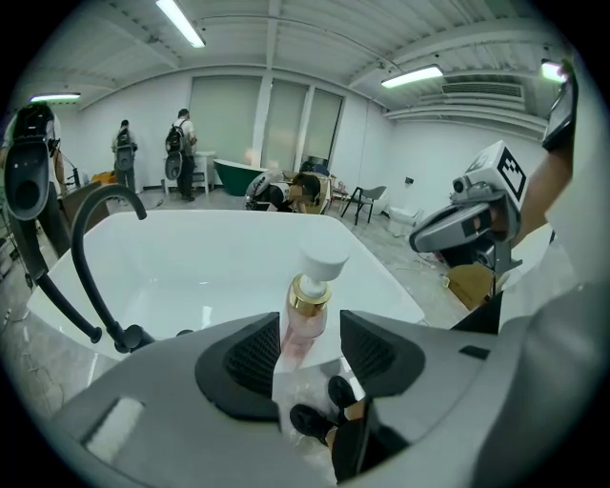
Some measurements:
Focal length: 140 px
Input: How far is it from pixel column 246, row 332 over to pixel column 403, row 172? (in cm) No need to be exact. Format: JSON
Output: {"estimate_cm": 389}
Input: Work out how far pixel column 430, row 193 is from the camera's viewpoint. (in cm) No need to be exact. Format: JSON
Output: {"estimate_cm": 217}
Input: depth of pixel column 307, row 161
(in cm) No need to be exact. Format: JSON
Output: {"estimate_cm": 317}
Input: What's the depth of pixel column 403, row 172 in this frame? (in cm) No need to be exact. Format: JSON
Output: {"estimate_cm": 275}
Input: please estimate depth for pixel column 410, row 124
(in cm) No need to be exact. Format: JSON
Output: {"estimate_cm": 232}
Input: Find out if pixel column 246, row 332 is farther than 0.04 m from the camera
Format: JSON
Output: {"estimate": true}
